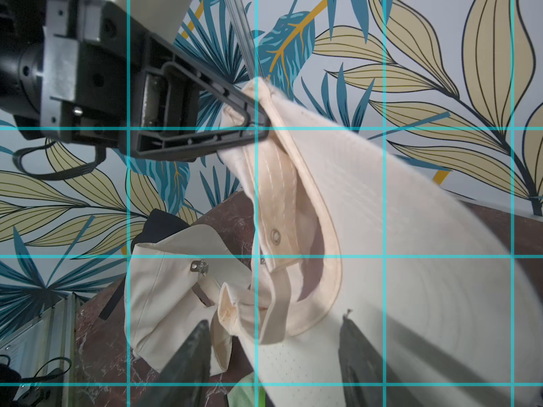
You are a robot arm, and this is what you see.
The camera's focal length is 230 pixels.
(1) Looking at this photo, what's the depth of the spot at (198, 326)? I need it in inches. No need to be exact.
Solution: 4
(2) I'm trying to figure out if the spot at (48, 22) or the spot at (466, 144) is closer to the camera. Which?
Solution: spot at (48, 22)
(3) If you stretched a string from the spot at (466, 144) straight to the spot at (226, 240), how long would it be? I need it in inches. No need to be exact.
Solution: 21
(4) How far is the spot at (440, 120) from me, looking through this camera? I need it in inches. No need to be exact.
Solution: 17
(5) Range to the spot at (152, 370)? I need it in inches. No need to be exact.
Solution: 15
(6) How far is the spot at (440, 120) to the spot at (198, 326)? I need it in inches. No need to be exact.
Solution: 20
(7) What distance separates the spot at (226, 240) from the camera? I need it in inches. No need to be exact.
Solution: 22
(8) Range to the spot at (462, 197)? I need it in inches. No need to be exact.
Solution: 18
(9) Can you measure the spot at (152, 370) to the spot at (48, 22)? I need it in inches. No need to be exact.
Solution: 18
